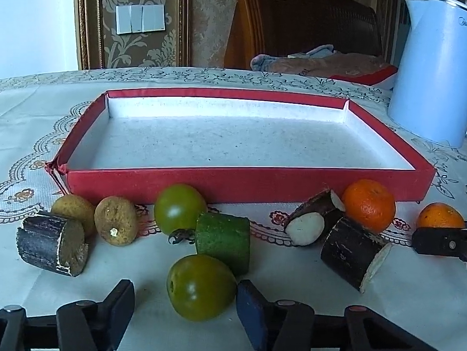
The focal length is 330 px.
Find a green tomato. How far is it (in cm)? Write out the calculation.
Pixel: (202, 285)
Edges: (183, 257), (217, 315)
Size in pixels = √((217 - 183)² + (315 - 257)²) = 67 px
Actual size ≈ 3.3 cm
Distance from the camera = focal length × actual size / size in pixels = 330 × 3.3 / 67 = 16.3 cm
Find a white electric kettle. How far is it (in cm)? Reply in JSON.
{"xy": [436, 97], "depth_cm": 36.6}
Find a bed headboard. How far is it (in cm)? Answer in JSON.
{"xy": [282, 15], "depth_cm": 121.6}
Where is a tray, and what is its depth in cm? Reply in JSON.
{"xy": [243, 146], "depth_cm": 32.2}
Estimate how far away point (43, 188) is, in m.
0.258
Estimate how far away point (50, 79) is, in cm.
59.2
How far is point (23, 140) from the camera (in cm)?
33.9
